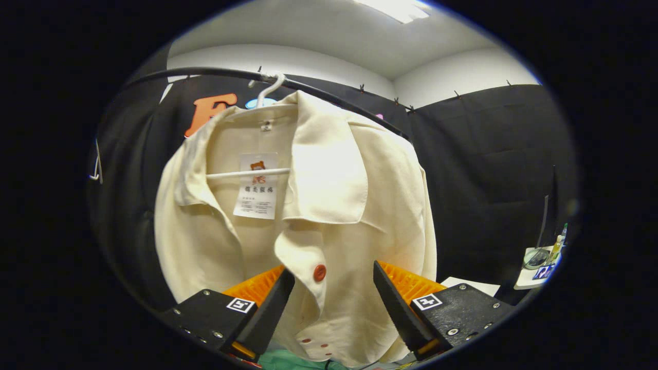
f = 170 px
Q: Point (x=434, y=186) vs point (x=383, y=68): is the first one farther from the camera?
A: no
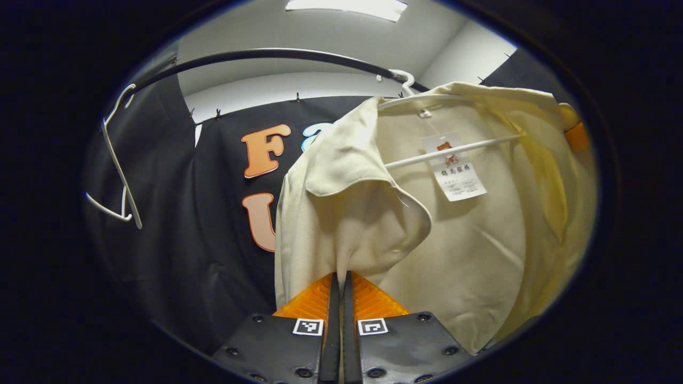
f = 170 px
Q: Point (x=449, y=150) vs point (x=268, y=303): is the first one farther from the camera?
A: no
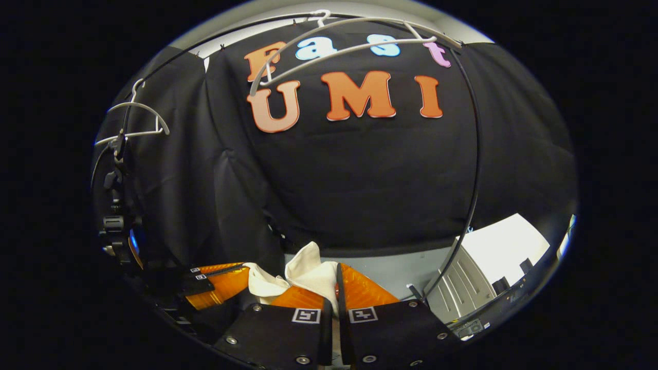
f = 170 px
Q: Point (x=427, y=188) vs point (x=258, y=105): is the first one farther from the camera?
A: yes
